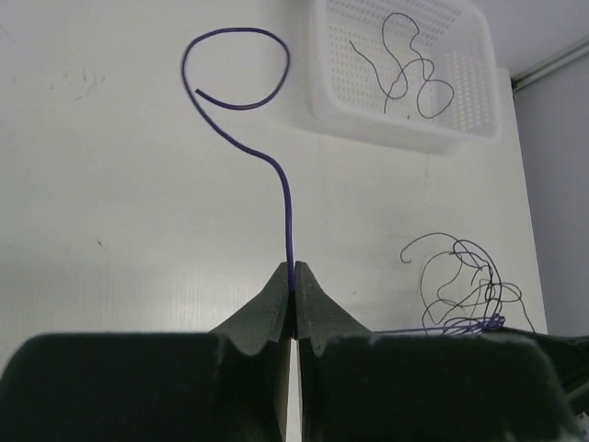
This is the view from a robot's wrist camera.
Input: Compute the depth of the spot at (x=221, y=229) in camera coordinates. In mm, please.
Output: 484
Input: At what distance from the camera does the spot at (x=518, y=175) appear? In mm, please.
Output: 772
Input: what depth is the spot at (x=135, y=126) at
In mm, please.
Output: 465
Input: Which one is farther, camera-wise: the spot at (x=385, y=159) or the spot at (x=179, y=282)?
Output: spot at (x=385, y=159)
